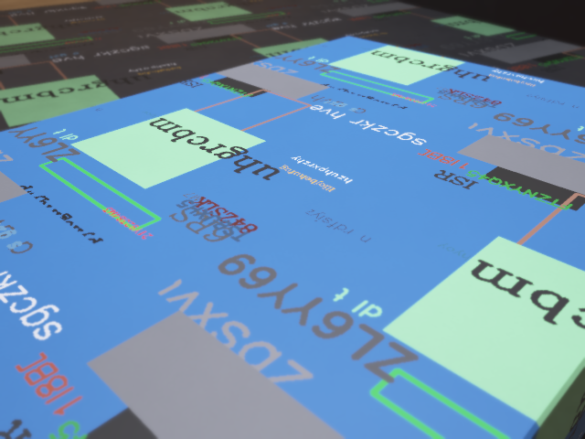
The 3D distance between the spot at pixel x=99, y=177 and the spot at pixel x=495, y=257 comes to 4.6 inches.
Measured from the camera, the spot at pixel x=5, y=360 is 4.3 inches away.
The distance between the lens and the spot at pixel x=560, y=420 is 4.4 inches.
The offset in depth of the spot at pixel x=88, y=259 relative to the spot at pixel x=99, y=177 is -1.5 inches.
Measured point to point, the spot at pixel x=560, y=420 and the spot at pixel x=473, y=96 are 6.2 inches apart.
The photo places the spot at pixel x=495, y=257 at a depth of 5.5 inches.
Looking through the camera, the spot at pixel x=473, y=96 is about 9.4 inches away.
